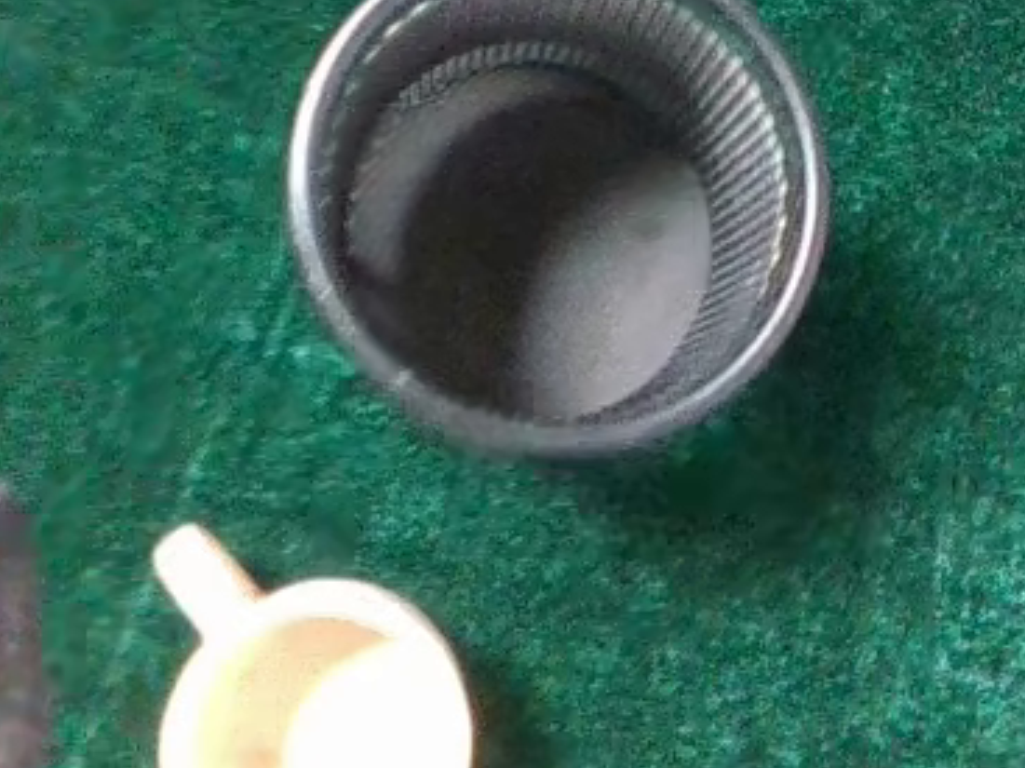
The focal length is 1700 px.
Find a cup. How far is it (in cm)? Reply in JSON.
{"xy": [316, 707], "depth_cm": 35.7}
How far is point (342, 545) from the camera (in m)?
0.365
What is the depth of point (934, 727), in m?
0.374
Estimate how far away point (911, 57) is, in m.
0.402
